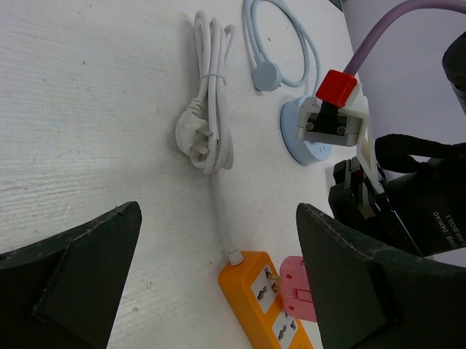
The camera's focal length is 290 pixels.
To grasp the round blue socket @ (x=306, y=153), the jaws have to slide right.
The lateral shift required before the jaws line up with the pink plug @ (x=295, y=290) is 7.0 cm right.
To reach the orange power strip @ (x=248, y=286), the hand has to go right.
Measured along the approach axis, the fingertips are short of the pink plug @ (x=295, y=290) by 0.7 cm.
